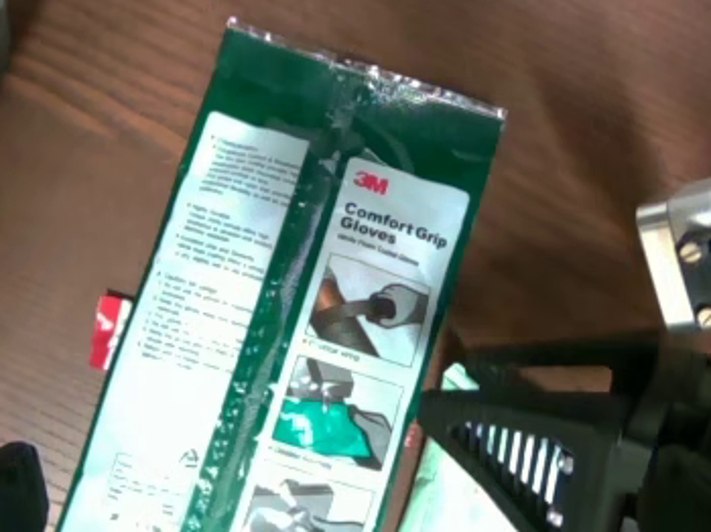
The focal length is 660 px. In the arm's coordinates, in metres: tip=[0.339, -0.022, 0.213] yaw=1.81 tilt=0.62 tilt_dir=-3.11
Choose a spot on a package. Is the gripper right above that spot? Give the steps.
Package: pixel (222, 512)
Spot straight below the gripper: (268, 393)
Gap right in the picture ≈ -0.019 m
Gap up in the picture ≈ -0.051 m
Picture right, in the arm's axes = (cos(yaw), sin(yaw)) = (cos(1.81), sin(1.81)) = (-0.237, 0.972)
Picture up, in the arm's axes = (-sin(yaw), cos(yaw)) = (-0.972, -0.237)
Move = gap right * picture right + gap up * picture up = -0.019 * (-0.237, 0.972) + (-0.051) * (-0.972, -0.237) = (0.054, -0.006) m
New position = tip + move = (0.339, -0.022) + (0.054, -0.006) = (0.393, -0.028) m
Distance to move = sqrt(0.054^2 + (-0.006)^2) = 0.054 m
Lined up (within 0.02 m)? 0.054 >= 0.02, so no
